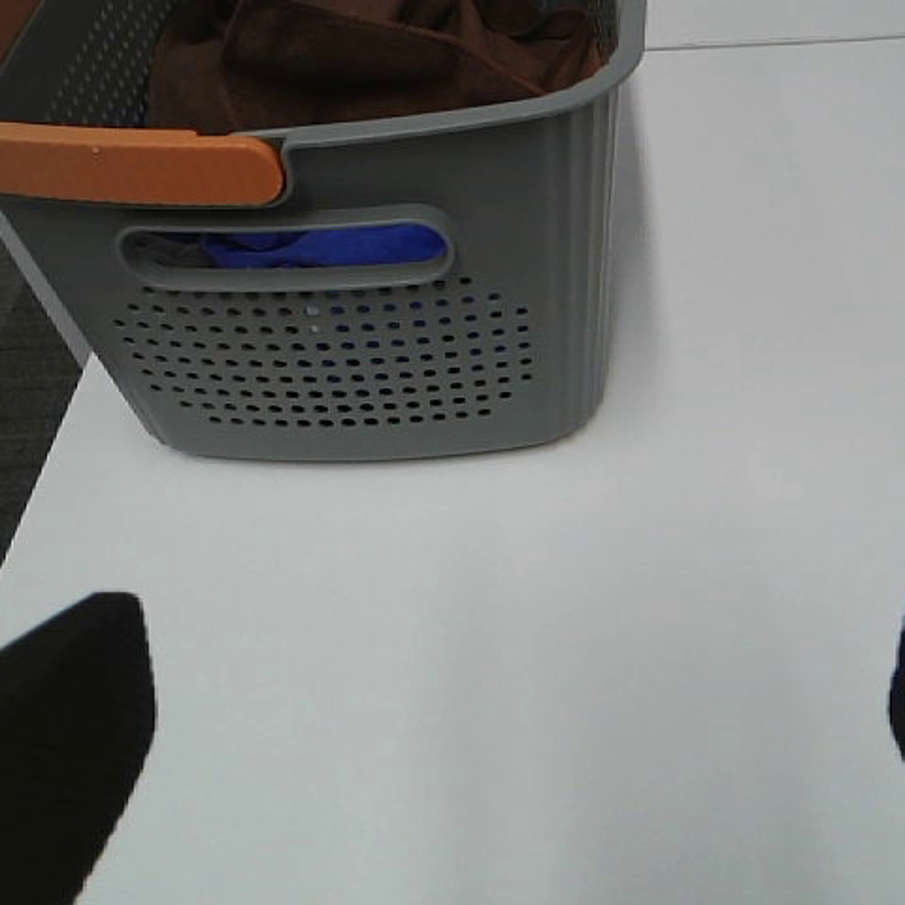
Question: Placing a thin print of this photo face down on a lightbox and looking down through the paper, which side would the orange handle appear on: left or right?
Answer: right

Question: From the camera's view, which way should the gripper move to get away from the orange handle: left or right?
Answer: right

